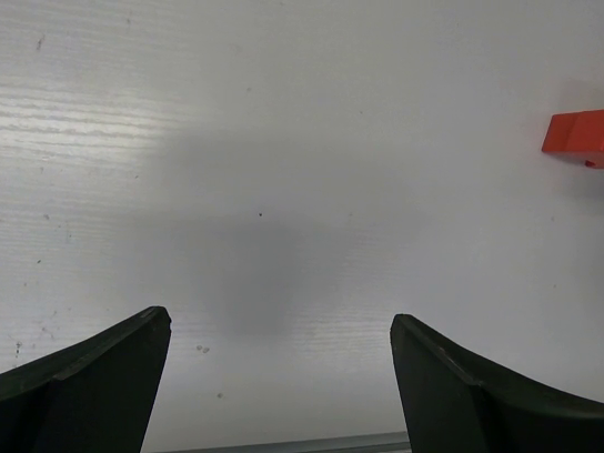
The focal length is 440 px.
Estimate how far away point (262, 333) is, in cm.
32.0
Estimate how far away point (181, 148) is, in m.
0.273
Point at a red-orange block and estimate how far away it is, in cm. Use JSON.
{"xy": [602, 136], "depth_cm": 30.0}
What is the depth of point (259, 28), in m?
0.268
